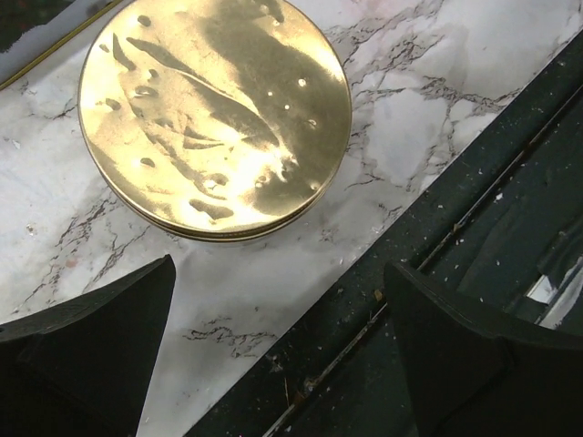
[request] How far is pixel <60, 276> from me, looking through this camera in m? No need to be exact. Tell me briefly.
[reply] It's 0.16 meters away.
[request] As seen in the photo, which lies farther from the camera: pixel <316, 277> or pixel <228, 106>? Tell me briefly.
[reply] Pixel <316, 277>, I'd say.
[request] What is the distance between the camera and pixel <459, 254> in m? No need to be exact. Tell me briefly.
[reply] I'd estimate 0.19 meters.
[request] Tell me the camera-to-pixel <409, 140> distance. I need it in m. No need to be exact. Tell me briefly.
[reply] It's 0.19 meters away.
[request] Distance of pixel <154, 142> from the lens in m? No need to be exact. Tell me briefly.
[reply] Around 0.10 meters.
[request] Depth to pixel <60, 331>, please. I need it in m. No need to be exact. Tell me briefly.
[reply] It's about 0.08 meters away.
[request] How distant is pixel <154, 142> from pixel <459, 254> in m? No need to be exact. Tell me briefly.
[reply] I'd say 0.16 meters.
